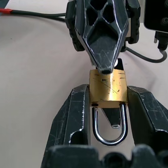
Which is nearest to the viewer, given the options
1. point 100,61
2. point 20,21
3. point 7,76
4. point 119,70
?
point 100,61

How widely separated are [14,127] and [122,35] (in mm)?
160

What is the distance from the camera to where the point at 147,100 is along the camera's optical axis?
0.08 metres

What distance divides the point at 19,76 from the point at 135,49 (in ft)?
0.67

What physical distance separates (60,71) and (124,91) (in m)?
0.16

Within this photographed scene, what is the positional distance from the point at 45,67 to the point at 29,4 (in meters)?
0.16

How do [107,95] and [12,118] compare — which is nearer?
[107,95]

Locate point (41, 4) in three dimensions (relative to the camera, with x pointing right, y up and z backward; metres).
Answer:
(-0.084, 0.158, -0.329)

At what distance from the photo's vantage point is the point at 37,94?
217 millimetres

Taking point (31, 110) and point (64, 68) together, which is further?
point (64, 68)

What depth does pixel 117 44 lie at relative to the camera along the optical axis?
0.279 feet

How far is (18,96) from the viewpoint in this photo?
0.693 feet

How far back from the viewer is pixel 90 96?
0.10 metres

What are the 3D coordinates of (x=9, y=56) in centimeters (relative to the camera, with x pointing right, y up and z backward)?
(-10.6, 3.9, -24.4)

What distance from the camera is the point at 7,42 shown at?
0.26 metres

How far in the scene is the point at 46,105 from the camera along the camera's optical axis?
0.21 m

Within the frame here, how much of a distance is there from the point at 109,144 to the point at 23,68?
0.18 m

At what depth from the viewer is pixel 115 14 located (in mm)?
86

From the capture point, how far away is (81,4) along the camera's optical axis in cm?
9.6

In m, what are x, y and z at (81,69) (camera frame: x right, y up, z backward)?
(-0.003, 0.022, -0.255)

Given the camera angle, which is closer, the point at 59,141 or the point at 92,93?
the point at 59,141

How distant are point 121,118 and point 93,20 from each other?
58 millimetres

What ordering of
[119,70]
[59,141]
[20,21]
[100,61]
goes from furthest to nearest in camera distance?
[20,21]
[119,70]
[100,61]
[59,141]
